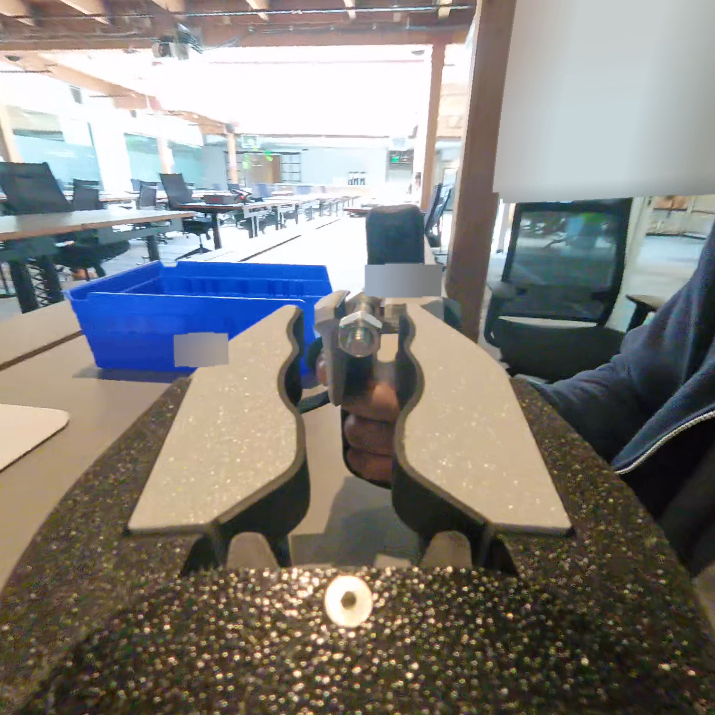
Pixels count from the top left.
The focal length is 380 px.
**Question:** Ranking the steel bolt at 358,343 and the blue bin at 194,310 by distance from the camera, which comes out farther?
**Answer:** the blue bin

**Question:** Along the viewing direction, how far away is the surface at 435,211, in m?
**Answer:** 3.339 meters

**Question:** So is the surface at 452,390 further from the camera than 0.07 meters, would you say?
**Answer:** yes

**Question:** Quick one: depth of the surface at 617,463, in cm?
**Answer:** 26.4 centimeters

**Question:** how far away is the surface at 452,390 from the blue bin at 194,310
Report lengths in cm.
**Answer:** 40.8 centimeters

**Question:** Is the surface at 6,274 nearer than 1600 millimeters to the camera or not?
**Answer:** no

